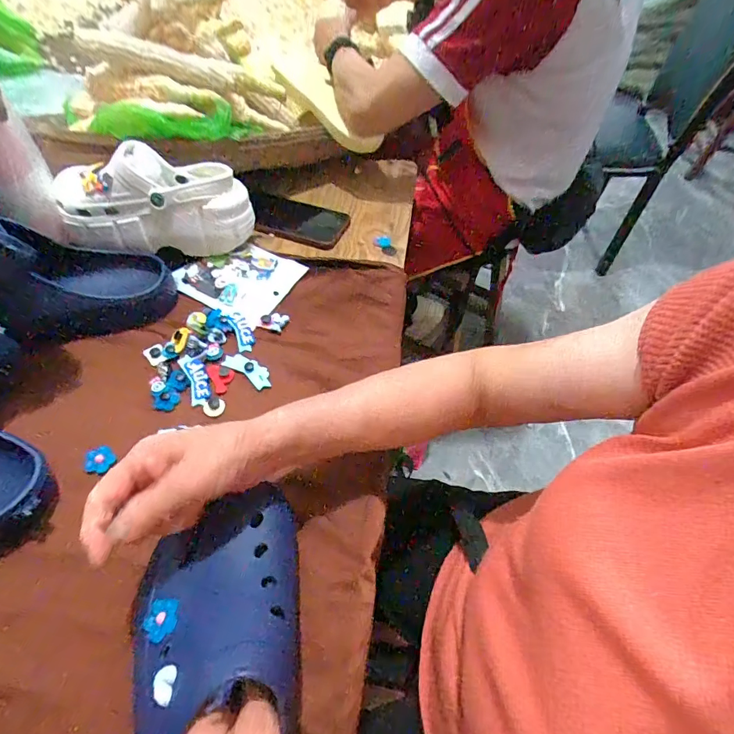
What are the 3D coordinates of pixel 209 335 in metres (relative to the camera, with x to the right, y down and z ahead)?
(-0.177, -0.035, 0.502)

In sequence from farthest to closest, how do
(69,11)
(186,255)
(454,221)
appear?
(69,11) > (454,221) > (186,255)

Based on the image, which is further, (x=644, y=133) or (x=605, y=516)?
(x=644, y=133)

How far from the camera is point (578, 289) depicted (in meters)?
1.605

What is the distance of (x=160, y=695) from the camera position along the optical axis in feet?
0.840

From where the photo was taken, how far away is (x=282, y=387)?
18.82 inches

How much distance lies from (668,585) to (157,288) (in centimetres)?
54.2

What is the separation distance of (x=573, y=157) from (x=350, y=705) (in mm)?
820

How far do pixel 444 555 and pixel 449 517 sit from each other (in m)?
0.038

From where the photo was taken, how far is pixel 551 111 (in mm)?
654

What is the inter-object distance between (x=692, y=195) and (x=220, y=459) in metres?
2.560

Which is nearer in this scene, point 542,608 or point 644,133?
point 542,608

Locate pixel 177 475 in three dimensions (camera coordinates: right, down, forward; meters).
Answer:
(-0.121, 0.069, 0.285)

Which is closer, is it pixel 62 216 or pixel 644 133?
pixel 62 216

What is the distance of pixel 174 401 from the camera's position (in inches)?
18.21

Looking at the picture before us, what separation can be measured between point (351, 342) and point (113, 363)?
270 millimetres

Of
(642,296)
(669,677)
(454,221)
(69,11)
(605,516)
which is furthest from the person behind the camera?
(642,296)

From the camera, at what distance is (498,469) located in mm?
1098

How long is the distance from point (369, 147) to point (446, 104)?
0.139 metres

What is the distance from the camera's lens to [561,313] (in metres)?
1.575

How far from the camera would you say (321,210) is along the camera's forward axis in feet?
2.178

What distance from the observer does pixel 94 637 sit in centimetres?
34.5

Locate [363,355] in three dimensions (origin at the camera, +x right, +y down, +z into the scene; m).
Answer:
(-0.004, -0.013, 0.513)
